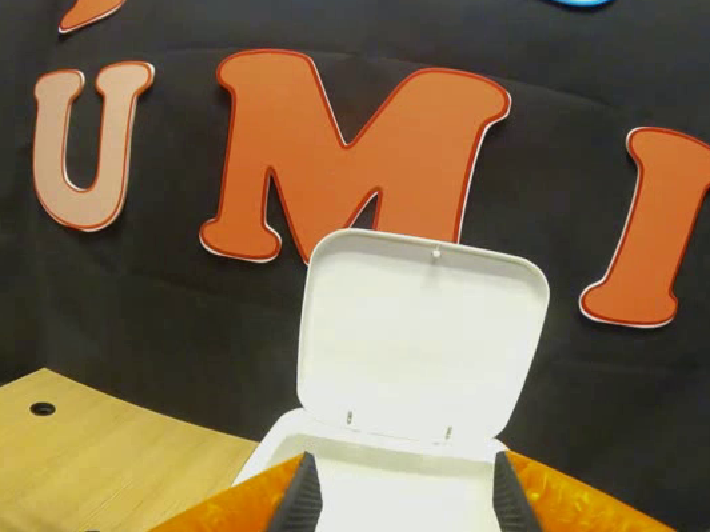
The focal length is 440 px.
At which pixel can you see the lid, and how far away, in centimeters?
(421, 340), 32.4 centimeters

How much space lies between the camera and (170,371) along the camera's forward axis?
64.6cm

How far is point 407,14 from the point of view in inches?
16.18

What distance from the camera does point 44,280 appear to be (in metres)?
0.650

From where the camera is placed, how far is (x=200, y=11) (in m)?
0.451

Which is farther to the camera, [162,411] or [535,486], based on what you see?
[162,411]

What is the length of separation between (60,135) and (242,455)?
67.1 centimetres

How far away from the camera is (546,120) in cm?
41.7

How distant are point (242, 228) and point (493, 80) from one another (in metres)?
0.357

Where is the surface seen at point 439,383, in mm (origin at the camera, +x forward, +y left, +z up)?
(330, -67, -108)

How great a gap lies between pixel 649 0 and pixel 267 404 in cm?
84.6

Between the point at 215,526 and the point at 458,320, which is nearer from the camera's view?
the point at 215,526

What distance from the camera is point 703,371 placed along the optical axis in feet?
1.491

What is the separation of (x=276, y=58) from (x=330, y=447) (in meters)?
0.476

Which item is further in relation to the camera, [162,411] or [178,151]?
[162,411]

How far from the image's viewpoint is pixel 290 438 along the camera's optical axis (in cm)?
33.1

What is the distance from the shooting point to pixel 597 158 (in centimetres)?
41.7

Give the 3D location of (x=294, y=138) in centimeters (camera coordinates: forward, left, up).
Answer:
(47.4, 7.3, 16.8)
